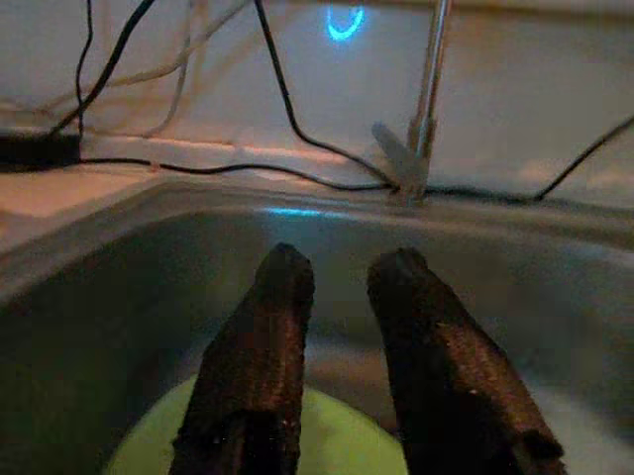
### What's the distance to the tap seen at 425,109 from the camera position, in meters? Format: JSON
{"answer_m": 0.389}

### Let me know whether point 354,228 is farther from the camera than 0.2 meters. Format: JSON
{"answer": true}

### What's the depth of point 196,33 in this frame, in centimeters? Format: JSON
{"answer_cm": 41.6}

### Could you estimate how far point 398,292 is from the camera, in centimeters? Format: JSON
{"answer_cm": 8.0}

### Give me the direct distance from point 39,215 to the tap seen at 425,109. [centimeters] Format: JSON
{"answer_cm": 35.3}

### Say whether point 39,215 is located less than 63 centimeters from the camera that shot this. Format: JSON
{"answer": true}

